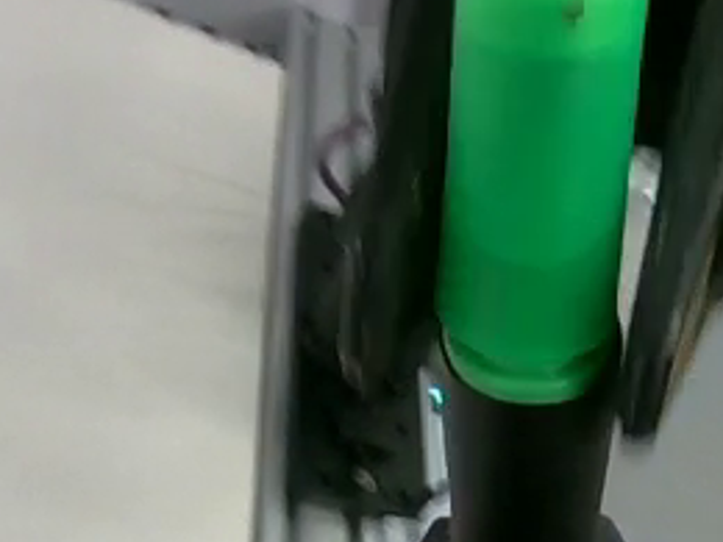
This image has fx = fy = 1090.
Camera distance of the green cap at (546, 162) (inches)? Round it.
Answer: Looks like 3 inches.
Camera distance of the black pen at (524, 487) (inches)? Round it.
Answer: Looks like 4 inches.
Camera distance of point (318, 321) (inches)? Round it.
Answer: Looks like 22 inches.
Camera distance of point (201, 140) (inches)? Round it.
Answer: Looks like 26 inches.
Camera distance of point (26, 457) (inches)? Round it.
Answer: Looks like 18 inches.
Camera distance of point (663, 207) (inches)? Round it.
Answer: Looks like 4 inches.
